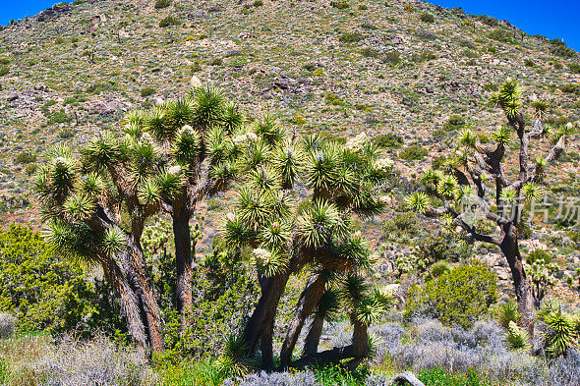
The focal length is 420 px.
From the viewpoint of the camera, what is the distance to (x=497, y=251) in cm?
1892

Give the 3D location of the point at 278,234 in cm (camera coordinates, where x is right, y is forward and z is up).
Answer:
(-14, 515, -51)

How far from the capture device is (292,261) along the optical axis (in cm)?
545

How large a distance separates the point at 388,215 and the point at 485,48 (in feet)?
83.9

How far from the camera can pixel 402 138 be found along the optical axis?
28.0 metres

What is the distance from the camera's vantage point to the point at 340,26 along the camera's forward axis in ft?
141

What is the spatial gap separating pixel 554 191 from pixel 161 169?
75.6 ft

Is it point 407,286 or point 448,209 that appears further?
point 407,286

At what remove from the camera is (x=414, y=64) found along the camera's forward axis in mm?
37174

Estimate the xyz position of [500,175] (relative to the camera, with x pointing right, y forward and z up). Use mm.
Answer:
(4743, 9579, 390)

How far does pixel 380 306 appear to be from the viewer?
5.40m

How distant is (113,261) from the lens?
6239mm

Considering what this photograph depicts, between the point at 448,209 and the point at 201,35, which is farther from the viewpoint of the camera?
the point at 201,35

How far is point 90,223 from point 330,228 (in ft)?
11.3

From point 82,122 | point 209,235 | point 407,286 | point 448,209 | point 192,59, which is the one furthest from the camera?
point 192,59

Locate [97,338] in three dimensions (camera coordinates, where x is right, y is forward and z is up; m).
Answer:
(-2.92, 6.29, -2.21)

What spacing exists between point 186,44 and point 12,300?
35.3 metres

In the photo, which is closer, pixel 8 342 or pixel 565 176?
pixel 8 342

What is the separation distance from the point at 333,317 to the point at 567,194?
21.8 meters

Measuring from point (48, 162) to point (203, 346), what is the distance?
11.6 feet

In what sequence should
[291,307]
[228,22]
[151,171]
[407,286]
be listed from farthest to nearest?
1. [228,22]
2. [407,286]
3. [291,307]
4. [151,171]

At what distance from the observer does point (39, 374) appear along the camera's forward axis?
4.60 meters

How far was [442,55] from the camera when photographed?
124 ft
